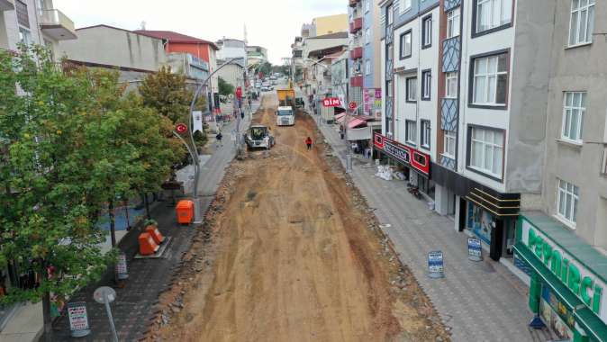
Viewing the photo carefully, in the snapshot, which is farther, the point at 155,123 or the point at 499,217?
the point at 155,123

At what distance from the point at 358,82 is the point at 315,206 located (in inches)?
910

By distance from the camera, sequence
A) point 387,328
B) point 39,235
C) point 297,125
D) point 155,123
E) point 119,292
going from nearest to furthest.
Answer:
point 39,235 → point 387,328 → point 119,292 → point 155,123 → point 297,125

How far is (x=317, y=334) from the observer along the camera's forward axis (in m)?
12.5

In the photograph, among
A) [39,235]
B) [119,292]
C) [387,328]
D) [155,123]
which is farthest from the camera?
[155,123]

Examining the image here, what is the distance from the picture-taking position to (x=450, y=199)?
22062 mm

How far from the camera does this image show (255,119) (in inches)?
2694

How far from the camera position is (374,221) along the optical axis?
2188 centimetres

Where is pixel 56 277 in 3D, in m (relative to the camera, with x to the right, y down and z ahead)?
(-6.09, 2.63, 10.54)

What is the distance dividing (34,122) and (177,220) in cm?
1301

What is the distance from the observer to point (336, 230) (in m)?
21.1

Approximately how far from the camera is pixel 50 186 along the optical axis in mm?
10445

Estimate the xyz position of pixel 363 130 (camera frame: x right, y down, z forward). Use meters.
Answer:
(5.17, -3.46, 36.94)

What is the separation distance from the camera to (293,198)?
2697cm

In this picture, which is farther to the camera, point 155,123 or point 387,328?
point 155,123

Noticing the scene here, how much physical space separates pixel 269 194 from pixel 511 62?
17.2 meters

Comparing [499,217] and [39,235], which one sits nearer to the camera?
[39,235]

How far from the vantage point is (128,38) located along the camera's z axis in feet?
133

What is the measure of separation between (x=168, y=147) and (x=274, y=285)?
33.0ft

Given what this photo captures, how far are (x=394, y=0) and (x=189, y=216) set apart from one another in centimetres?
1854

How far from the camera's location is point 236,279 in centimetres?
1630

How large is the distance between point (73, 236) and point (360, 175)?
77.3ft

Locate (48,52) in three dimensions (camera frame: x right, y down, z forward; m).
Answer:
(-7.00, -3.24, 11.73)
